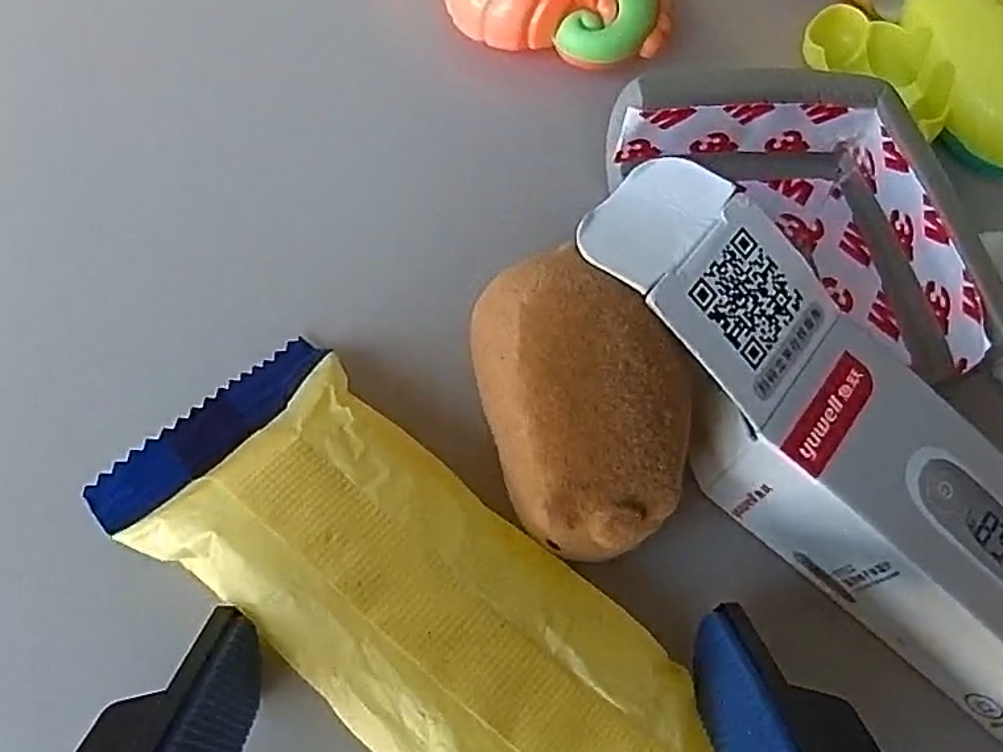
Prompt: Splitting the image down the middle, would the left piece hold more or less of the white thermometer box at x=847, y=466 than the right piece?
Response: less

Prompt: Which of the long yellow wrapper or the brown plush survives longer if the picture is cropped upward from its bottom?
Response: the brown plush

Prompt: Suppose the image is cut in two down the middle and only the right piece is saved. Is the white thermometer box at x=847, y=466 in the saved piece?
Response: yes

